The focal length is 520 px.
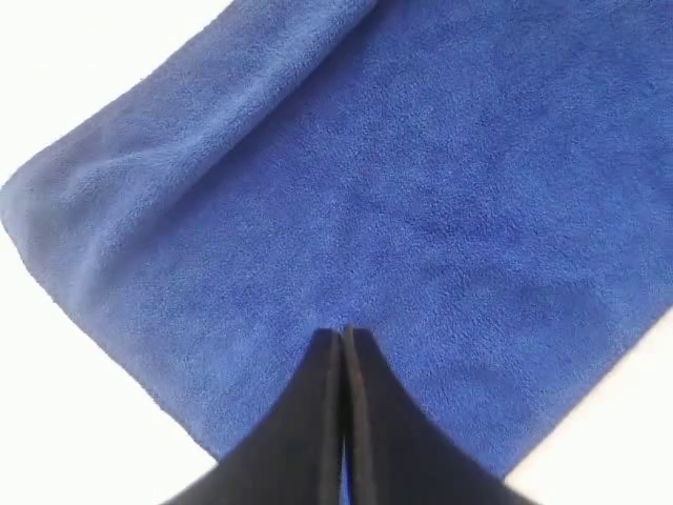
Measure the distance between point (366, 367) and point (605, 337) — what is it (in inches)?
6.91

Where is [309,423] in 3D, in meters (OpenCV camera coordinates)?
(-0.004, 0.029, 0.078)

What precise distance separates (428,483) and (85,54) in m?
0.28

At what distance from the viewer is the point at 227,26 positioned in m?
0.26

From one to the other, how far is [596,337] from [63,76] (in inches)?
11.41

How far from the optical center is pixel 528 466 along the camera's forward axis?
23.6 cm

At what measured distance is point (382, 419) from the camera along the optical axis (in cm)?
7.9

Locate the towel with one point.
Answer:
(420, 190)

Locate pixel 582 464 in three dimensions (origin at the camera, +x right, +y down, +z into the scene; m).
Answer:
(0.111, 0.105, 0.234)

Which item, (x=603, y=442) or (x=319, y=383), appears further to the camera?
(x=603, y=442)

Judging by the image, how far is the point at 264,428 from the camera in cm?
7.7

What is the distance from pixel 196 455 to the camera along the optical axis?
26.0 centimetres

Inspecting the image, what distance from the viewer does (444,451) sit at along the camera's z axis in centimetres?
7.1

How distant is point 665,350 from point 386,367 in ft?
0.64

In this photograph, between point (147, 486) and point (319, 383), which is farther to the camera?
point (147, 486)

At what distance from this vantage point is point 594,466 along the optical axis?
0.23 meters

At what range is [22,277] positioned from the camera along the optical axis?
0.27 metres
